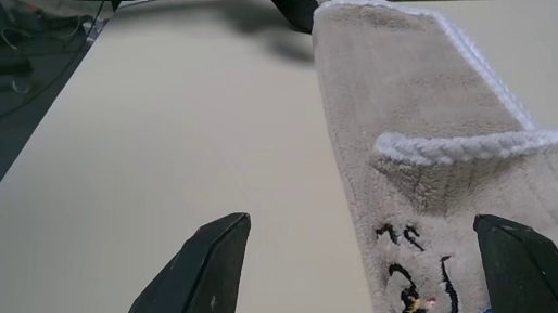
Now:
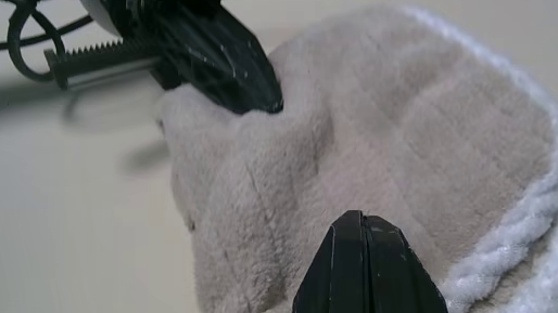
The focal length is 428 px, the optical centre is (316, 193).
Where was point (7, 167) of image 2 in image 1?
[168, 122]
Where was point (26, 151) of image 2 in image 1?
[183, 112]
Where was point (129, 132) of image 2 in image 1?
[269, 114]
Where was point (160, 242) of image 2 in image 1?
[294, 210]
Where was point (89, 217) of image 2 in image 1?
[235, 177]
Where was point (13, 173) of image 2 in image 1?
[173, 128]
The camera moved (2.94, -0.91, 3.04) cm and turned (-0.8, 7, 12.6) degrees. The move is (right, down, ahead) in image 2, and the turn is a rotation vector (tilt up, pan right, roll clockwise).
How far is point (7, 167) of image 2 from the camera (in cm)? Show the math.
Match in image 1: (168, 122)
Lens distortion: too large to triangulate
Estimated depth ~ 21.6 cm
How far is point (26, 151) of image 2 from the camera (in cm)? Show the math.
Match in image 1: (183, 112)
Lens distortion: small
Without the rotation = (183, 112) rotated by (0.8, -7, -12.6) degrees = (107, 140)
Parallax in x = 107 - 26 = 81 px
Pixels from centre = 107 - 316 = -209 px
Depth = (focal length * move right - pixels from centre * move ahead) / parallax = (428 * 2.94 - (-209) * 3.04) / 81 = (1258.32 - (-635.36)) / 81 = 1893.68 / 81 = 23.4 cm
